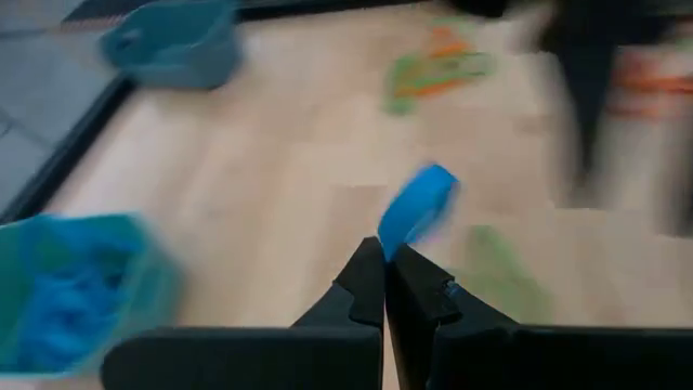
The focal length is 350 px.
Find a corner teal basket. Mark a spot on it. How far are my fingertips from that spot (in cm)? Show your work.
Where the fingertips would meet: at (382, 259), depth: about 11.0 cm
Corner teal basket: at (171, 47), depth: about 48.1 cm
Ahead = object depth - fingertip depth = 48.1 - 11.0 = 37.1 cm
Right of the fingertips: about -25.6 cm
Down from the fingertips: about -22.8 cm
Total distance = sqrt(ahead^2 + right^2 + down^2) = sqrt(37.1^2 + (-25.6)^2 + (-22.8)^2) = 50.5 cm
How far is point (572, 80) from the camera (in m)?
0.134
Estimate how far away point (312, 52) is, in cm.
42.3
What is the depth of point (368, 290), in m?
0.071
